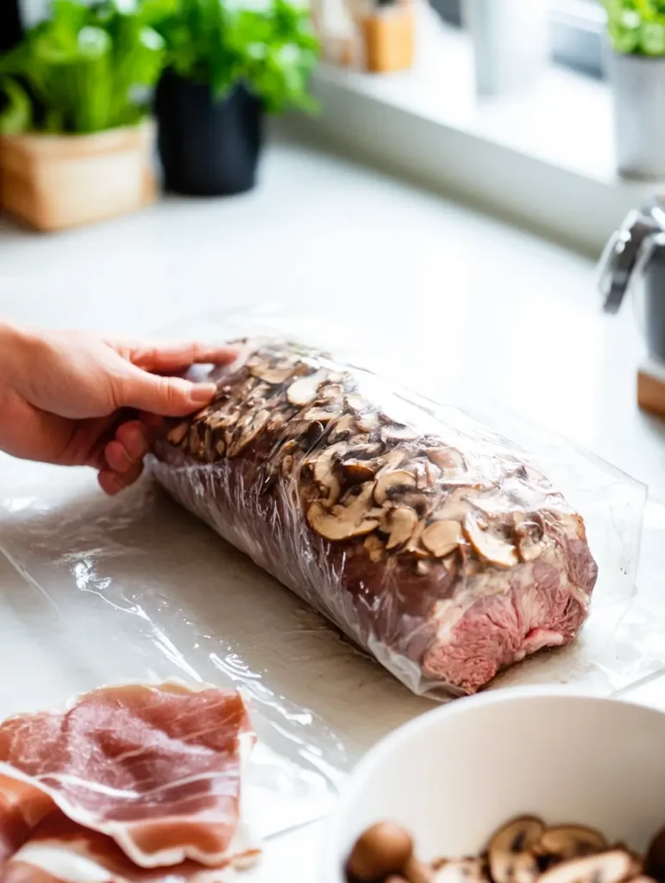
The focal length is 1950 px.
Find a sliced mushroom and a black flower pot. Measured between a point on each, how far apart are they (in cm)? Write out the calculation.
Sliced mushroom: pixel (570, 842), depth ≈ 96.8 cm
Black flower pot: pixel (208, 138), depth ≈ 179.9 cm
Difference in the image plane ≈ 53.3 cm
Depth difference = 179.9 − 96.8 = 83.1 cm
Total distance = √(difference in the image plane² + depth difference²) = √(53.3² + 83.1²) = 98.7 cm
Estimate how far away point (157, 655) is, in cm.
116.6
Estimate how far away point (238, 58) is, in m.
1.748
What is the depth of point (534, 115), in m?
1.810
